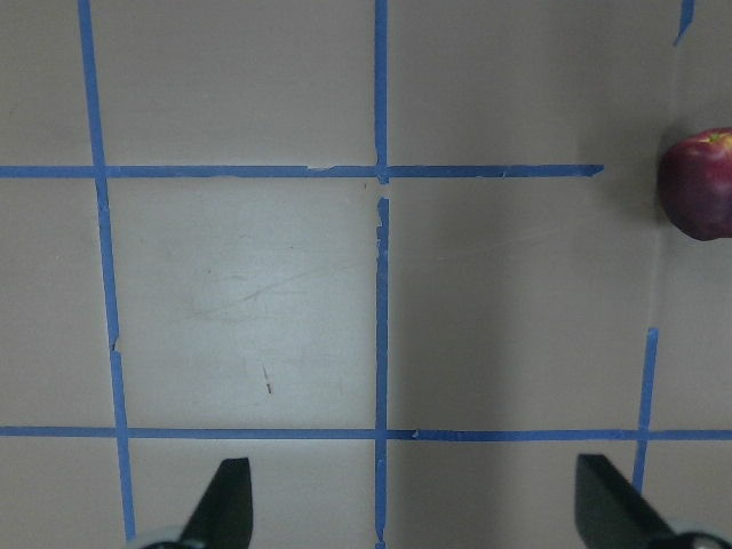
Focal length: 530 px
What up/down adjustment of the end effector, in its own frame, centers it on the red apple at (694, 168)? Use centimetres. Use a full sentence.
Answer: Measured in the wrist cam image, the red apple at (694, 168)'s vertical distance from the end effector's aim line is 11.0 cm up.
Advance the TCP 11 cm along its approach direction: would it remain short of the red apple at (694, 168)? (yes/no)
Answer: Yes.
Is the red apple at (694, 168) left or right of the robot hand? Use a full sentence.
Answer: To reach the red apple at (694, 168), the hand has to go right.
